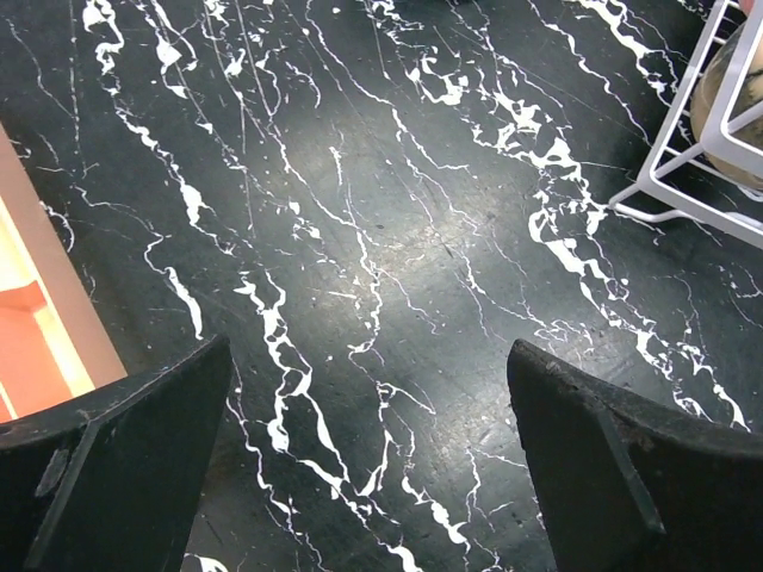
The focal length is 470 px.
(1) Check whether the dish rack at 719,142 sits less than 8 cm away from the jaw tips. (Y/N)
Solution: N.
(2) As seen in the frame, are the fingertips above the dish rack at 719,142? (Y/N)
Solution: N.
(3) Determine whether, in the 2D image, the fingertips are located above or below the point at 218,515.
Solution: Above.
